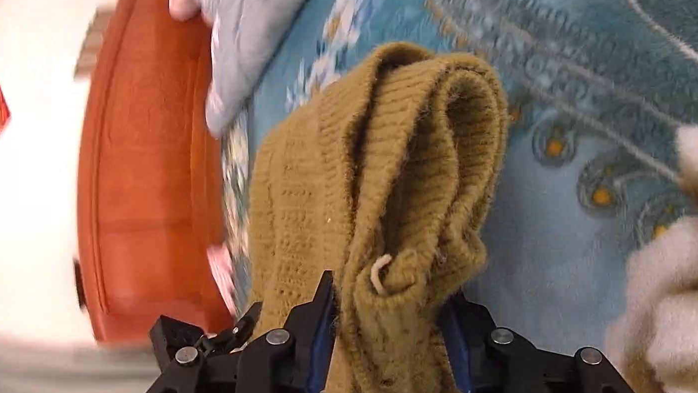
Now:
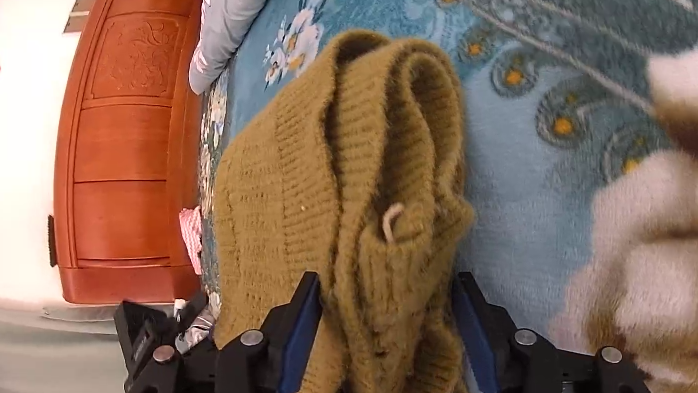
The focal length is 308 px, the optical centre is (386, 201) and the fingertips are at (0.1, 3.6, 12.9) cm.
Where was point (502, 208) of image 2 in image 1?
[548, 268]
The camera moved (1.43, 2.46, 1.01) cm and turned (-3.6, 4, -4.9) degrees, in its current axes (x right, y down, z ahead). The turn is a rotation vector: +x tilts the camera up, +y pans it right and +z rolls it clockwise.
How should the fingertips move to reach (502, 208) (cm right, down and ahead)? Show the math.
Match in image 1: (548, 268)
Lens distortion: too large to triangulate
Estimated depth ≈ 11.2 cm
Right of the camera ≈ 4.5 cm
Down from the camera ≈ 0.2 cm
Offset = (right, down, depth) - fingertips = (4.5, 0.2, 11.2) - (0.1, 3.6, 12.9) = (4.4, -3.4, -1.7) cm
Would the fingertips close on that exact spot? no
